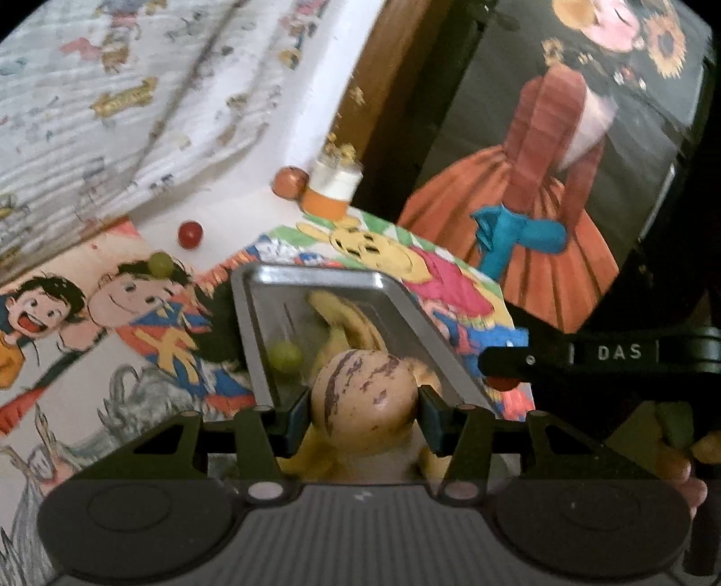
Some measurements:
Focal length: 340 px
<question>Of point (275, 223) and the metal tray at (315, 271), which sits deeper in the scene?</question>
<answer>Point (275, 223) sits farther back.</answer>
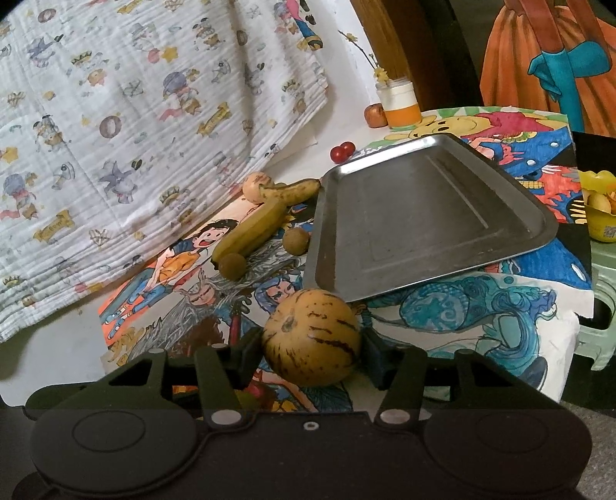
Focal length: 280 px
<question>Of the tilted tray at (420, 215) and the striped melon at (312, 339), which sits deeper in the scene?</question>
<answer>The tilted tray sits farther back.</answer>
